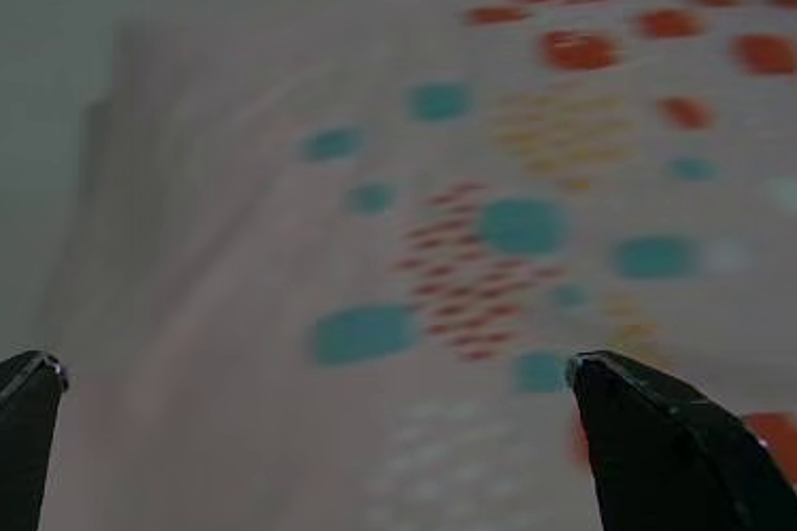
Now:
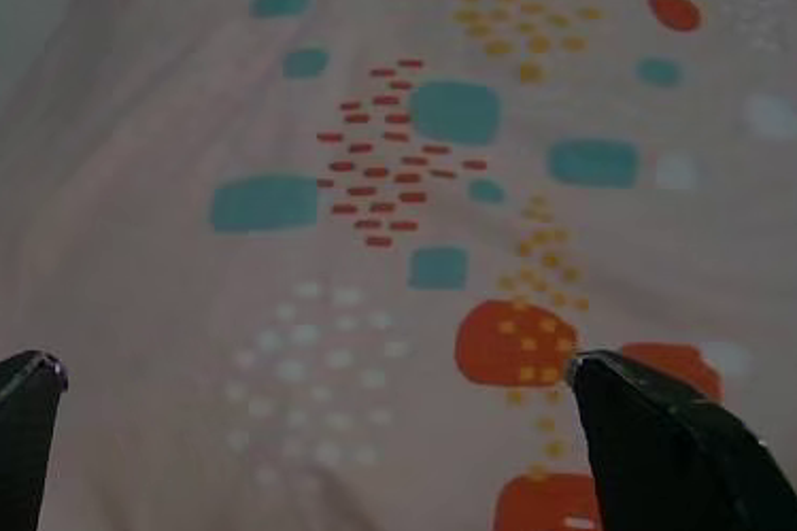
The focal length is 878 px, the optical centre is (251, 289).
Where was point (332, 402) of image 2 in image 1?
[471, 514]
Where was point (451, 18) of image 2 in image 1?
[491, 142]
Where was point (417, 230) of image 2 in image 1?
[513, 340]
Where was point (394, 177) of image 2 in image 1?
[478, 294]
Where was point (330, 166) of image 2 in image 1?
[416, 291]
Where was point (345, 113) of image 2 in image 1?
[417, 240]
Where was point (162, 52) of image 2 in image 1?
[225, 203]
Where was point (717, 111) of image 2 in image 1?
[746, 197]
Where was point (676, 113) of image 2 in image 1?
[712, 203]
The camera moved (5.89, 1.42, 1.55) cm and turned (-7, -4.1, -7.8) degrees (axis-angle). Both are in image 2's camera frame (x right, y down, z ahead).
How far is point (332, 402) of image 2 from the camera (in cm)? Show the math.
Same point in image 1: (471, 514)
Lens distortion: small
With the camera's turn undone = (471, 514) rotated by (7, 4.1, 7.8) degrees = (507, 438)
Parallax in x = 507 - 332 = 175 px
Pixels from centre = 507 - 251 = 256 px
Depth = (focal length * move right - pixels from centre * move ahead) / parallax = (878 * 5.89 - 256 * 1.55) / 175 = (5171.42 - 396.8) / 175 = 4774.62 / 175 = 27.3 cm
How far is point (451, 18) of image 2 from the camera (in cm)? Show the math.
Same point in image 1: (491, 142)
Lens distortion: small
With the camera's turn undone = (491, 142) rotated by (7, 4.1, 7.8) degrees = (594, 65)
Parallax in x = 594 - 451 = 143 px
Pixels from centre = 594 - 251 = 343 px
Depth = (focal length * move right - pixels from centre * move ahead) / parallax = (878 * 5.89 - 343 * 1.55) / 143 = (5171.42 - 531.65) / 143 = 4639.77 / 143 = 32.4 cm
